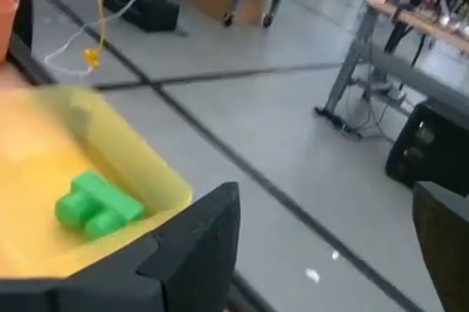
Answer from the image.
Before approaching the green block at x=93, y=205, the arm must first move 16.6 cm left and 11.3 cm down.
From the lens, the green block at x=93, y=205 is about 31.8 cm away.
